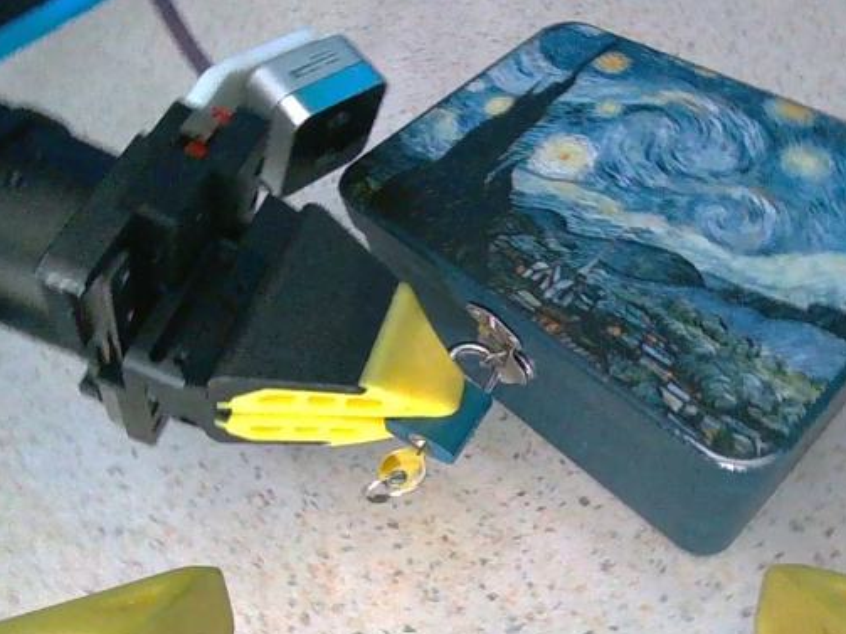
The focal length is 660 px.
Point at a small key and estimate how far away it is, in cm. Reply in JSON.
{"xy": [391, 476], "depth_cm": 19.7}
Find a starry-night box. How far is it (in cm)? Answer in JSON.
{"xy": [700, 248], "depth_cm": 19.5}
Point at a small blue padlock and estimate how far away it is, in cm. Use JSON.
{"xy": [465, 417], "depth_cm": 19.9}
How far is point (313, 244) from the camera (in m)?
0.180
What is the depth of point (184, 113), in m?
0.161
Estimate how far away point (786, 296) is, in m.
0.181
